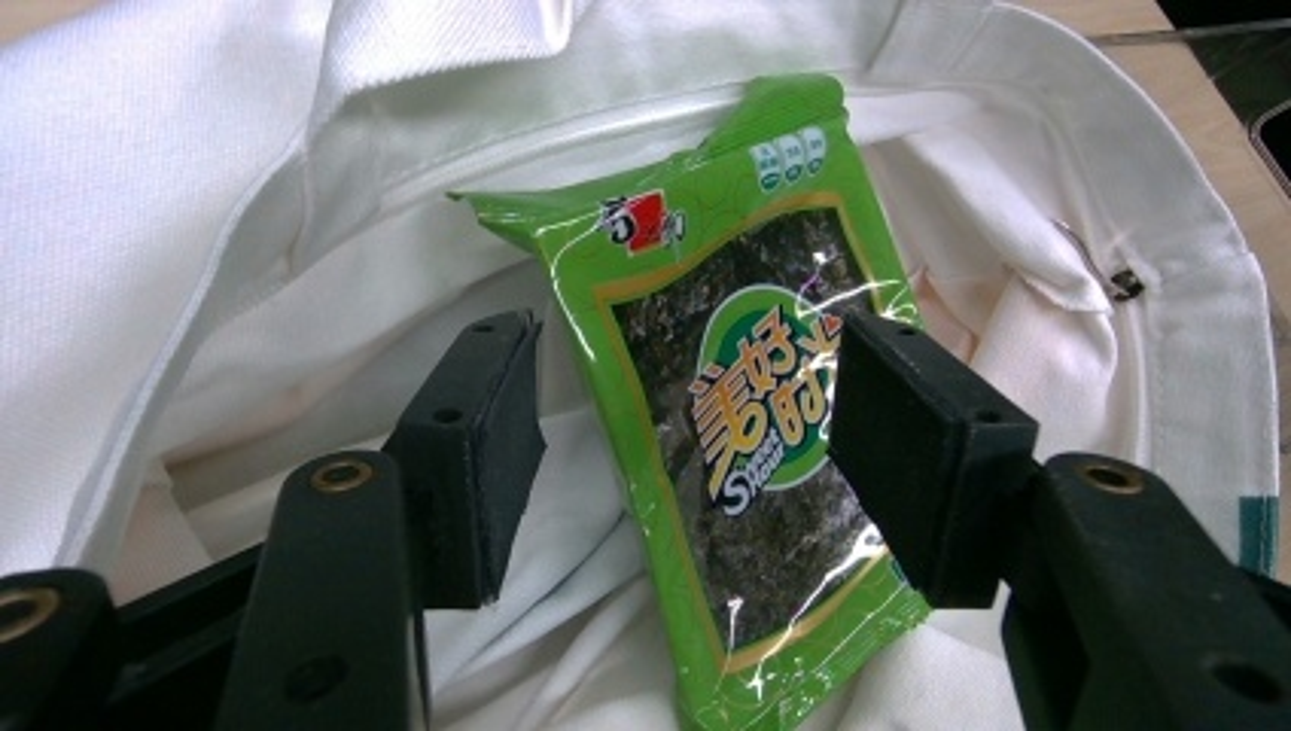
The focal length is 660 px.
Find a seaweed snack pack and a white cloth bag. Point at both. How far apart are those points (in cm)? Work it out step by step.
Seaweed snack pack: at (714, 251), depth: about 15.2 cm
White cloth bag: at (248, 269), depth: about 10.7 cm
Offset across the image: about 8.2 cm
Depth offset = 15.2 - 10.7 = 4.5 cm
Straight-line distance = sqrt(offset across the image^2 + depth offset^2) = sqrt(8.2^2 + 4.5^2) = 9.4 cm
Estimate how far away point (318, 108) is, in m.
0.10
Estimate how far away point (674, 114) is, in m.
0.17
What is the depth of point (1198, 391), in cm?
18.2
